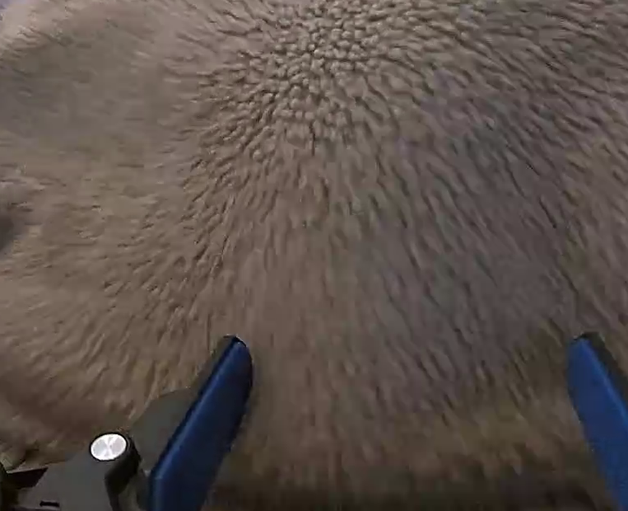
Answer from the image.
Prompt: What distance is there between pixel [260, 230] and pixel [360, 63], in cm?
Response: 4.5cm.

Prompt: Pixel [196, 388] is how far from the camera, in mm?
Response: 98mm.

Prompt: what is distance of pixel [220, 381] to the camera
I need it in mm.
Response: 102mm.

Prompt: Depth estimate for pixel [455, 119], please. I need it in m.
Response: 0.105m.

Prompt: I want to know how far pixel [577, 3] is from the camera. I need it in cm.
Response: 9.6cm.

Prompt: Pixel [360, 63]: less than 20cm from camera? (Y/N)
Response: Y.

